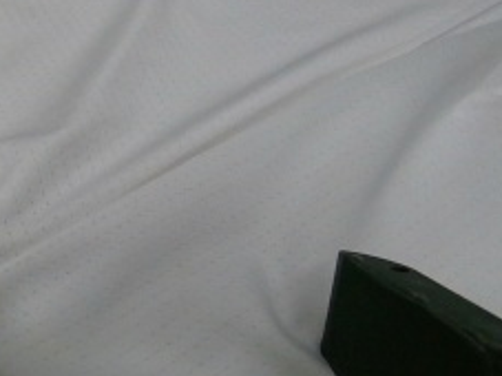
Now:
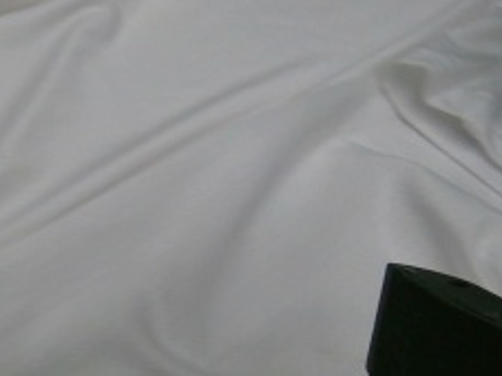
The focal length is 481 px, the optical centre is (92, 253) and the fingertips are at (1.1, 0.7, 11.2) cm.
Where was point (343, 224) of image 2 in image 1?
[498, 191]
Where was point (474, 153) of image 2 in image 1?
out of view
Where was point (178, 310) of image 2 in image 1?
[305, 287]
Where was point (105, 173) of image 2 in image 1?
[208, 127]
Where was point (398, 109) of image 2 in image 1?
out of view
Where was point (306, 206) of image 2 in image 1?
[451, 170]
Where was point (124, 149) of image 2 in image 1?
[229, 100]
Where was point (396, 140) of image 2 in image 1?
out of view
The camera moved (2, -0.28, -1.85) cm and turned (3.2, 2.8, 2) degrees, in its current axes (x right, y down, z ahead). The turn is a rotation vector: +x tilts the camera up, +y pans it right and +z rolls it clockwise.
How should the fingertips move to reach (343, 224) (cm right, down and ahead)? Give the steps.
Match in image 1: (498, 191)
Lens distortion: small
With the camera's turn undone = (498, 191) rotated by (-3.2, -2.8, -2) degrees = (455, 207)
Parallax in x = 455 - 343 = 112 px
Pixels from centre = 455 - 92 = 363 px
Depth = (focal length × move right - pixels from centre × move ahead) / parallax = (481 × 2 - 363 × (-1.85)) / 112 = (962 - (-671.55)) / 112 = 1633.55 / 112 = 14.6 cm
Right of the camera = (x - centre x) × depth / focal length = (343 - 92) × 14.6 / 481 = 7.6 cm
Down from the camera = (y - centre y) × depth / focal length = (224 - 253) × 14.6 / 481 = -0.9 cm
From the fingertips = (right, down, depth) - fingertips = (7.6, -0.9, 14.6) - (1.1, 0.7, 11.2) = (6.5, -1.6, 3.4) cm
Between the fingers? no
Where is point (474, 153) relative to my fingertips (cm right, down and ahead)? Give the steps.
Match in image 1: out of view, so can't triangulate
Depth by eye ≈ 16.2 cm
Right of the camera = (x - centre x) × depth / focal length = (474 - 92) × 16.2 / 481 = 12.9 cm
Down from the camera = (y - centre y) × depth / focal length = (153 - 253) × 16.2 / 481 = -3.4 cm
From the fingertips = (right, down, depth) - fingertips = (12.9, -3.4, 16.2) - (1.1, 0.7, 11.2) = (11.8, -4.1, 5.0) cm
Between the fingers? no
